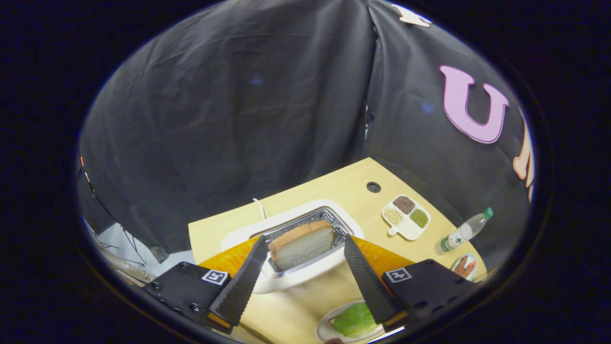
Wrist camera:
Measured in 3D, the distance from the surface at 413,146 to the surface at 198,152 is 87.1 centimetres.
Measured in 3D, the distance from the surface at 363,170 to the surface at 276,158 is 37.8 centimetres.
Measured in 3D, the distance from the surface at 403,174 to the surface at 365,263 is 67.1 centimetres.
